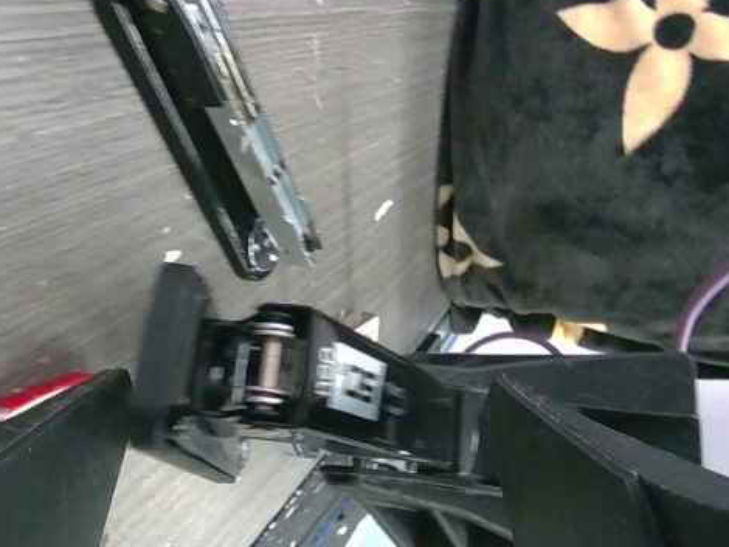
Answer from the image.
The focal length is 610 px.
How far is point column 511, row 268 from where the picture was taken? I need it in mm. 567
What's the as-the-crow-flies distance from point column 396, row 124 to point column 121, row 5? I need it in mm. 283
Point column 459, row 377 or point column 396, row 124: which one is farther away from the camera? point column 396, row 124
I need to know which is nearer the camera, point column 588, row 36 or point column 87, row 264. point column 87, row 264
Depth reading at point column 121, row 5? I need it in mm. 198
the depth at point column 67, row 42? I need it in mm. 190
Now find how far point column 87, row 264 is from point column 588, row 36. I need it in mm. 444
